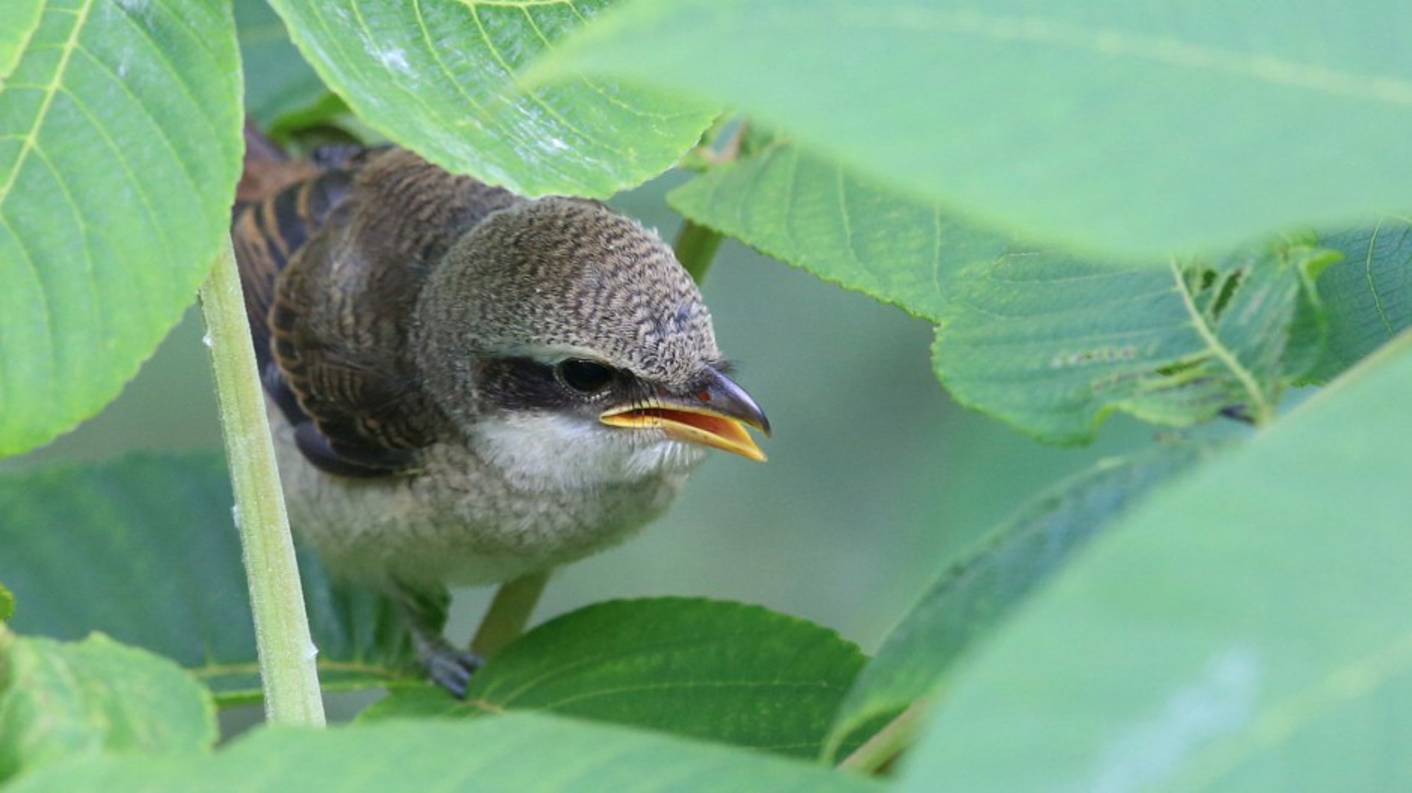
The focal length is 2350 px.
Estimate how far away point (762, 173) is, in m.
0.28
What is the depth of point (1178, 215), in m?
0.16
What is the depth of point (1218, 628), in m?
0.16
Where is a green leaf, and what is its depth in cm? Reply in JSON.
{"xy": [666, 675], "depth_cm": 25.9}
